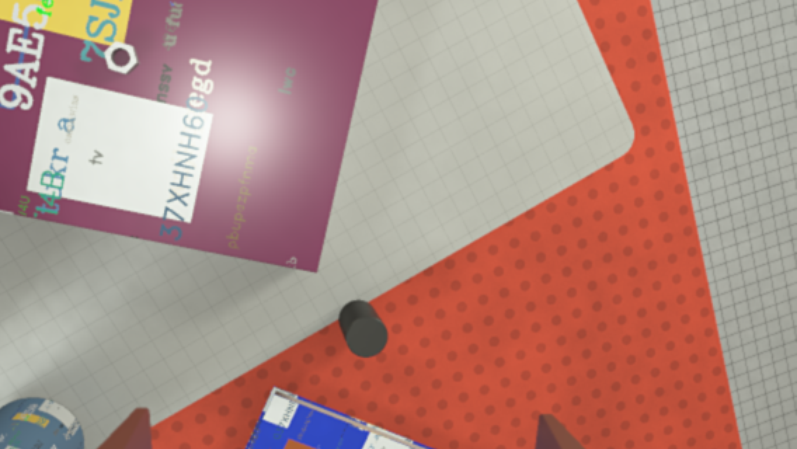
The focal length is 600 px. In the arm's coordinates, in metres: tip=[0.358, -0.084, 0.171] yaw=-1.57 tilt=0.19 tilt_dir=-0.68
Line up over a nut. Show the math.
Nut: pixel (112, 54)
Spot straight below the gripper: (298, 263)
Offset right in the picture ≈ -0.089 m
Offset up in the picture ≈ 0.107 m
Picture right, in the arm's axes = (cos(yaw), sin(yaw)) = (cos(-1.57), sin(-1.57)) = (0.001, -1.000)
Picture up, in the arm's axes = (-sin(yaw), cos(yaw)) = (1.000, 0.001)
Move = offset right * picture right + offset up * picture up = -0.089 * (0.001, -1.000) + 0.107 * (1.000, 0.001) = (0.107, 0.089) m
New position = tip + move = (0.358, -0.084) + (0.107, 0.089) = (0.465, 0.005) m
Length of the move = sqrt(0.107^2 + 0.089^2) = 0.139 m
Lined up already (within 0.02 m)? 0.139 >= 0.02, so no
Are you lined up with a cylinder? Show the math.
Cylinder: pixel (362, 329)
Spot straight below the gripper: (298, 263)
Offset right in the picture ≈ 0.033 m
Offset up in the picture ≈ -0.028 m
Picture right, in the arm's axes = (cos(yaw), sin(yaw)) = (cos(-1.57), sin(-1.57)) = (0.001, -1.000)
Picture up, in the arm's axes = (-sin(yaw), cos(yaw)) = (1.000, 0.001)
Move = offset right * picture right + offset up * picture up = 0.033 * (0.001, -1.000) + (-0.028) * (1.000, 0.001) = (-0.028, -0.033) m
New position = tip + move = (0.358, -0.084) + (-0.028, -0.033) = (0.330, -0.117) m
Length of the move = sqrt((-0.028)^2 + (-0.033)^2) = 0.043 m
Lined up (within 0.02 m)? 0.043 >= 0.02, so no
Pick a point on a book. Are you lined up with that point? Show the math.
Book: pixel (150, 135)
Spot straight below the gripper: (298, 263)
Offset right in the picture ≈ -0.073 m
Offset up in the picture ≈ 0.070 m
Picture right, in the arm's axes = (cos(yaw), sin(yaw)) = (cos(-1.57), sin(-1.57)) = (0.001, -1.000)
Picture up, in the arm's axes = (-sin(yaw), cos(yaw)) = (1.000, 0.001)
Move = offset right * picture right + offset up * picture up = -0.073 * (0.001, -1.000) + 0.070 * (1.000, 0.001) = (0.070, 0.073) m
New position = tip + move = (0.358, -0.084) + (0.070, 0.073) = (0.428, -0.011) m
Length of the move = sqrt(0.070^2 + 0.073^2) = 0.101 m
Lined up (within 0.02 m)? 0.101 >= 0.02, so no
